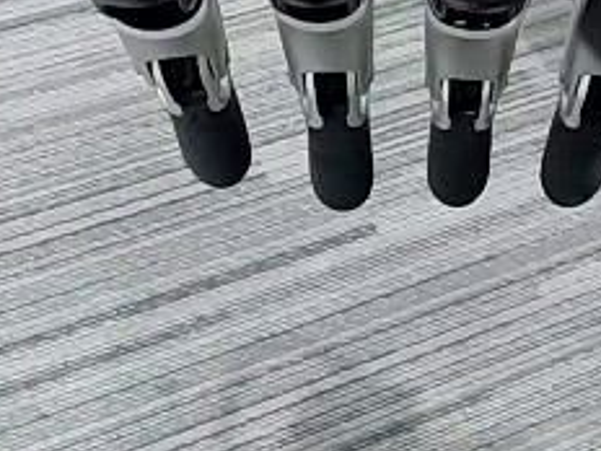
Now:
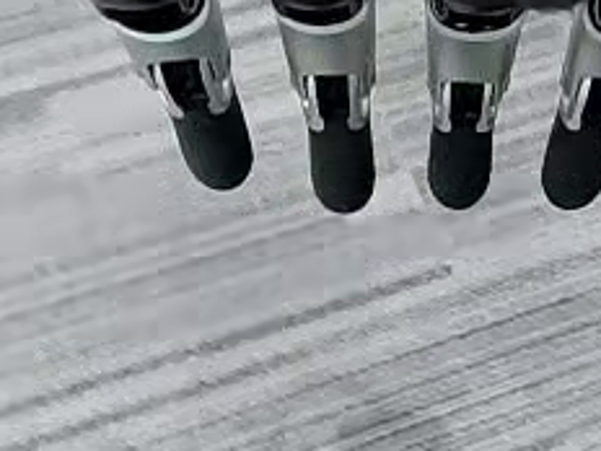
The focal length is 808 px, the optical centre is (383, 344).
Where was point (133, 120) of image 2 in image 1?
[40, 76]
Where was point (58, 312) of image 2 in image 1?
out of view
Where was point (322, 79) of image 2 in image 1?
on the gripper
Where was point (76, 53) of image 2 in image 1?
out of view
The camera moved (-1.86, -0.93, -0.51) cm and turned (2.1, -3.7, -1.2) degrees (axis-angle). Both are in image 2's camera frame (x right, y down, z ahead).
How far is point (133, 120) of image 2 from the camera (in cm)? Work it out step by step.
In image 1: (40, 76)
Lens distortion: small
Corrected for the turn = (40, 76) rotated by (-2.1, 3.7, 1.2) degrees = (109, 108)
Parallax in x = 109 - 133 = -24 px
Pixels from centre = 109 - 383 = -274 px
Depth = (focal length * move right - pixels from centre * move ahead) / parallax = (808 * (-1.86) - (-274) * (-0.51)) / (-24) = (-1502.88 - 139.74) / (-24) = -1642.62 / (-24) = 68.4 cm
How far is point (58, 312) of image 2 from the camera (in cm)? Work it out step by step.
In image 1: out of view, so can't triangulate
Estimated depth ≈ 61.1 cm
